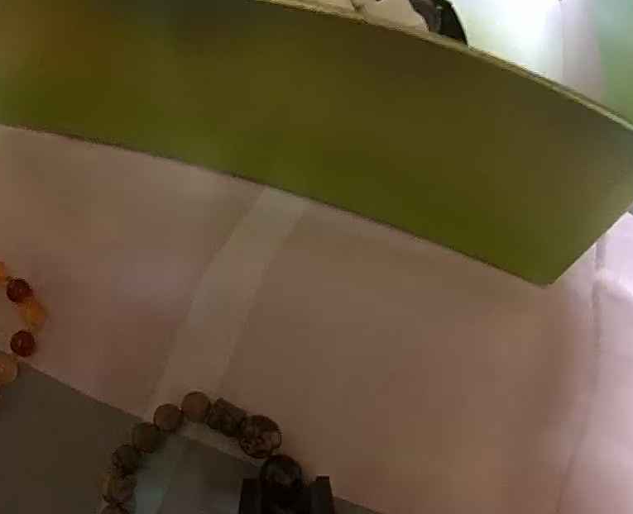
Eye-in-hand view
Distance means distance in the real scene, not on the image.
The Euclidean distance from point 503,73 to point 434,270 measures 7.0 centimetres.
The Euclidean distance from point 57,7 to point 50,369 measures 10.1 centimetres.
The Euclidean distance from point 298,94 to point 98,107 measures 7.0 centimetres.
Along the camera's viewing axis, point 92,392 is 12.5 centimetres out.
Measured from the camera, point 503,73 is 9.5 centimetres away.
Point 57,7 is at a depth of 11.2 centimetres.
